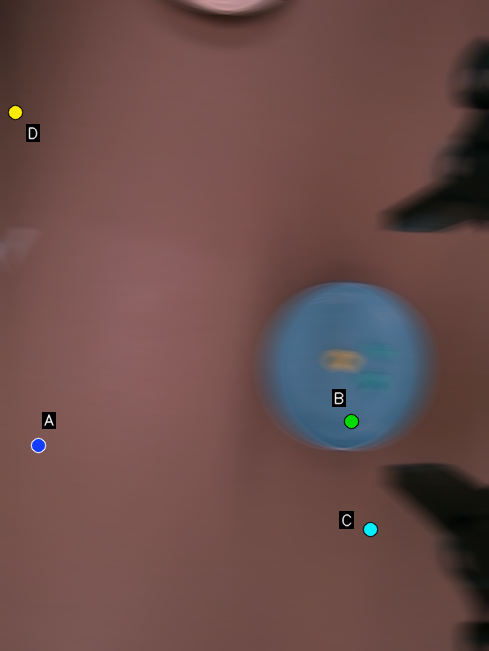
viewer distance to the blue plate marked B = 483 mm
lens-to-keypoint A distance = 432 mm
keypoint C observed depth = 491 mm
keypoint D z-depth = 435 mm
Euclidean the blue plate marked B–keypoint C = 141 mm
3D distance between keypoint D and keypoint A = 370 mm
